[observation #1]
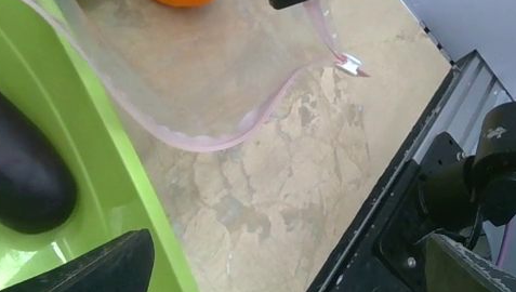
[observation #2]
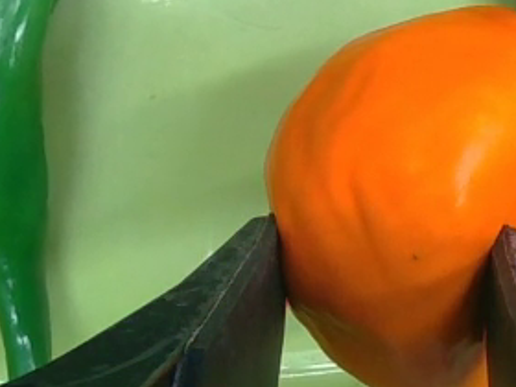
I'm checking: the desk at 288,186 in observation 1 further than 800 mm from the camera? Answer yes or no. no
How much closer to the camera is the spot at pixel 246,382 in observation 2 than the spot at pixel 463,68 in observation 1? 514 mm
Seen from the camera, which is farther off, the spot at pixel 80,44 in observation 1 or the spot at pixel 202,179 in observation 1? the spot at pixel 202,179 in observation 1
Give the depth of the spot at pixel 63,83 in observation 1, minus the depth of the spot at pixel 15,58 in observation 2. 67 mm
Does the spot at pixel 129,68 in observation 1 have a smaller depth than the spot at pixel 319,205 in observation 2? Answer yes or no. no
